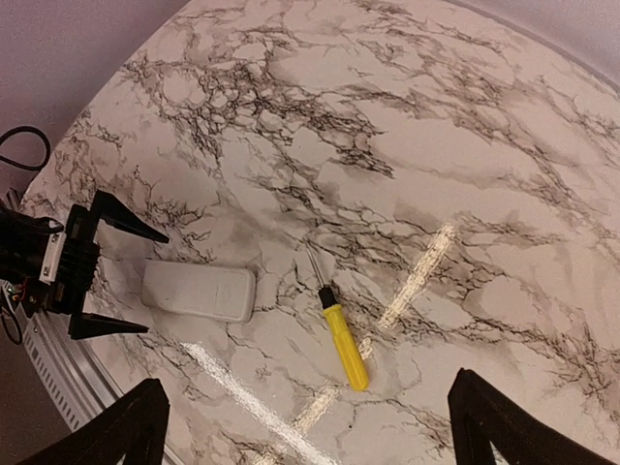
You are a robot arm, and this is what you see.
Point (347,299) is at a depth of 308 millimetres.
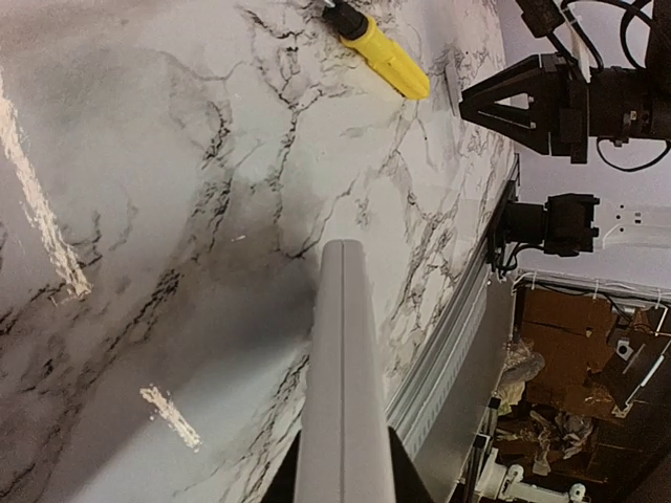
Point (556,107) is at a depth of 209 millimetres.
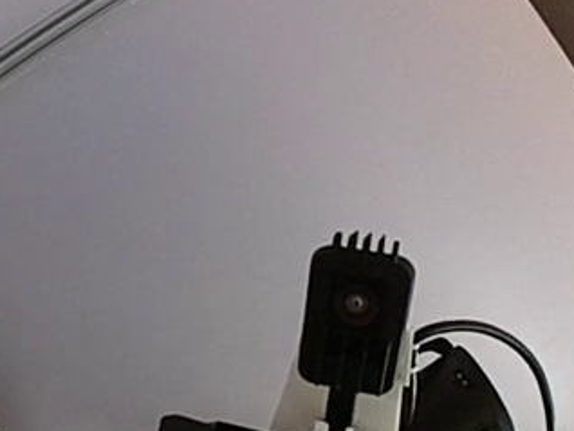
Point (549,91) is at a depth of 799 millimetres.
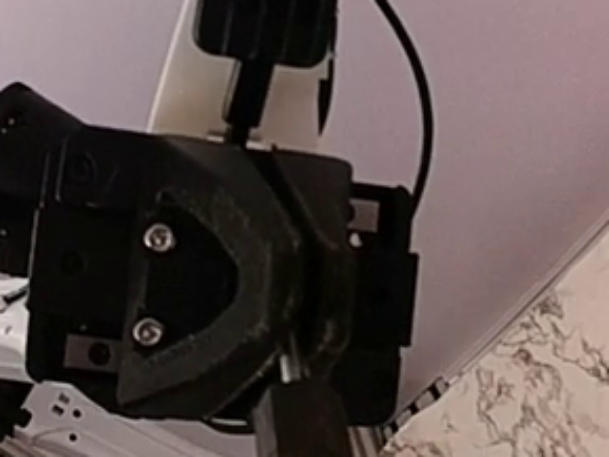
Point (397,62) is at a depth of 660 millimetres.
